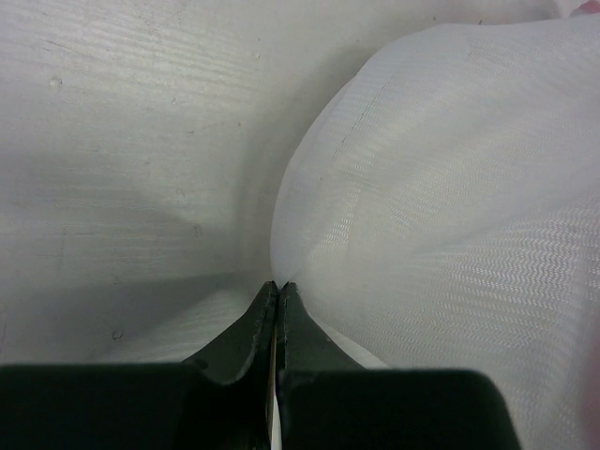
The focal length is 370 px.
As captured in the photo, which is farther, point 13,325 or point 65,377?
point 13,325

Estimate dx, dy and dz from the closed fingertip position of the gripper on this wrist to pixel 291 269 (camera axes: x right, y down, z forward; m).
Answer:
(0.002, -0.007, 0.002)

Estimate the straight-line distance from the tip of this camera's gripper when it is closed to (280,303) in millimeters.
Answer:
28

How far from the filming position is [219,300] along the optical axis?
0.154m

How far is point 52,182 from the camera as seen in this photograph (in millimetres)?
108

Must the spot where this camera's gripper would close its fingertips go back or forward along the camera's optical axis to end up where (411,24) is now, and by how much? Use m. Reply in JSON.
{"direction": "forward", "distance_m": 0.031}

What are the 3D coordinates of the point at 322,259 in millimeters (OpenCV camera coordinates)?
(7, 13, 155)

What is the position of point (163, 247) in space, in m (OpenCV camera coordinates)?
(-0.052, 0.007, 0.134)

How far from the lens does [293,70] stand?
14.7 centimetres

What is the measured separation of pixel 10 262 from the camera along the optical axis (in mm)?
107

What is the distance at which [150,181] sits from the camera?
12.5 cm

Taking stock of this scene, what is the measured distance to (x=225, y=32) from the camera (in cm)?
12.7

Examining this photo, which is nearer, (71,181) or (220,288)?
(71,181)

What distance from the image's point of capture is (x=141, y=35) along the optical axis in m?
0.112

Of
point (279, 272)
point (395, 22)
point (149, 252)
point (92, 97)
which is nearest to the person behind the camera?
point (92, 97)

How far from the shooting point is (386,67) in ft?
0.519

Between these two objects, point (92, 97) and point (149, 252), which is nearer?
point (92, 97)

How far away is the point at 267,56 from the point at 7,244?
10.6 centimetres

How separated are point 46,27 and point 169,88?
0.114 ft

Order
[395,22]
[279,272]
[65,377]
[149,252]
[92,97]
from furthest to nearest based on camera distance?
[395,22] > [279,272] > [149,252] > [92,97] > [65,377]

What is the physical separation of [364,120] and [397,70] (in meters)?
0.027

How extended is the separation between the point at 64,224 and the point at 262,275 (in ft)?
0.260

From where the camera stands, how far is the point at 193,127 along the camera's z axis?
12.9cm

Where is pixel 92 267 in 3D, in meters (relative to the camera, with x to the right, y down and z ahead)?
(-0.071, 0.013, 0.121)

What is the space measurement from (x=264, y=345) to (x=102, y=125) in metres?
0.084

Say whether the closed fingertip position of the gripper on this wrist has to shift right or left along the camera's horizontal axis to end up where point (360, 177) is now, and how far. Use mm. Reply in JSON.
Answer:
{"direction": "right", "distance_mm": 31}

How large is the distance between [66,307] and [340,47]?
0.146 metres
